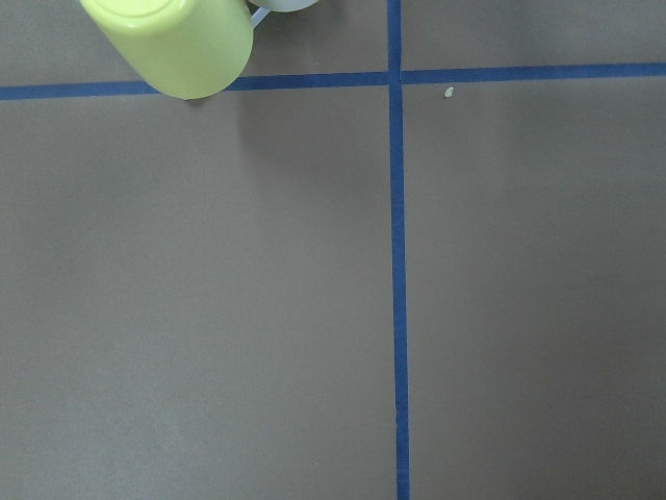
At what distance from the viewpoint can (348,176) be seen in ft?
1.189

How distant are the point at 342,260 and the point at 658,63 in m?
0.273

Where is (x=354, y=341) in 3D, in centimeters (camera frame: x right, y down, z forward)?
(1.6, 6.8, 37.2)

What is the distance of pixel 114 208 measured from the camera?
14.47 inches

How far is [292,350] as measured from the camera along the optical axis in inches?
14.70

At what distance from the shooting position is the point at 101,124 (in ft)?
1.191

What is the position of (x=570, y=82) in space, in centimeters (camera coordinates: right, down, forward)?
(17.4, -12.5, 35.4)

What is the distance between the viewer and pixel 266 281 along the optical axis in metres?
0.370

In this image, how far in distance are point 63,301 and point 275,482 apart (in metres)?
0.217

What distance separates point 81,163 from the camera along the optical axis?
365 millimetres

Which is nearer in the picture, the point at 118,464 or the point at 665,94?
the point at 665,94

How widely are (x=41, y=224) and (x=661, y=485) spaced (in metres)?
0.522

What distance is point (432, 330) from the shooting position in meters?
0.370

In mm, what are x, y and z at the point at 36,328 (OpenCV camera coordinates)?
(-231, 59, 376)

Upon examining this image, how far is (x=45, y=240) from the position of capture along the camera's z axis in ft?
1.216

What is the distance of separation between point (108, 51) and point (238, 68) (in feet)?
0.477

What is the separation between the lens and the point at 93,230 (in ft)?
1.211

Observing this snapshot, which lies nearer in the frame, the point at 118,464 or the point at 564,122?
the point at 564,122

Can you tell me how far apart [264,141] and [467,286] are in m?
0.188

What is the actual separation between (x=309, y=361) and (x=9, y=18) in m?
0.343
